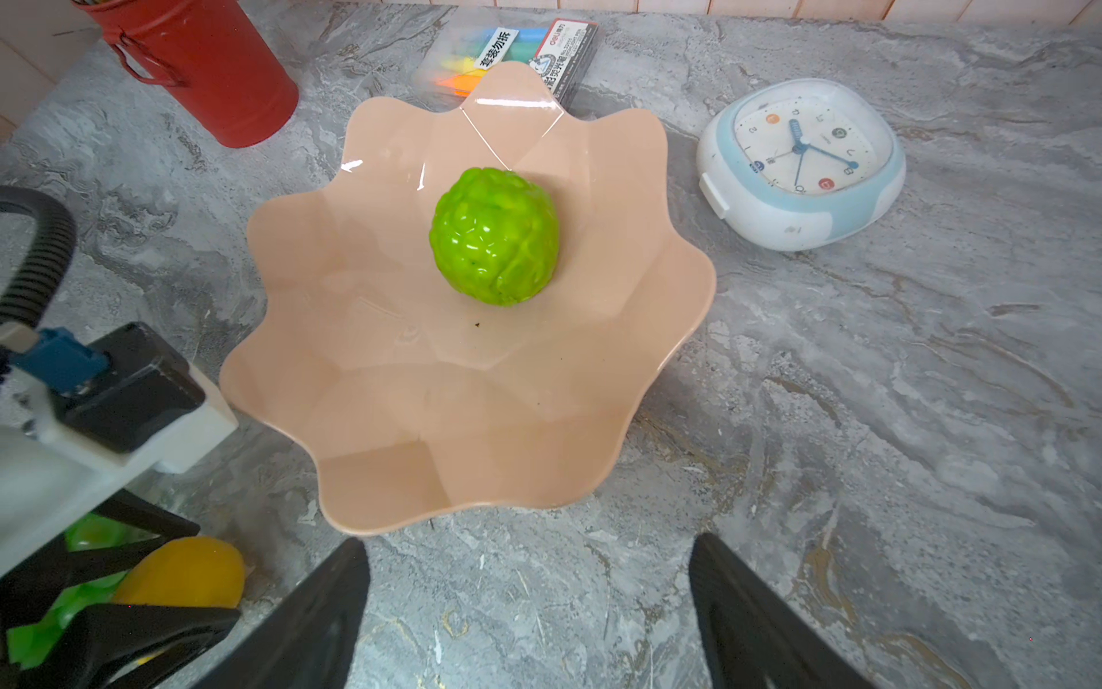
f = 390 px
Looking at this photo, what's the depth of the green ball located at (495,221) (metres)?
Looks like 0.190 m.
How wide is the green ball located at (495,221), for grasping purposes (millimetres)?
Just about 68 mm.
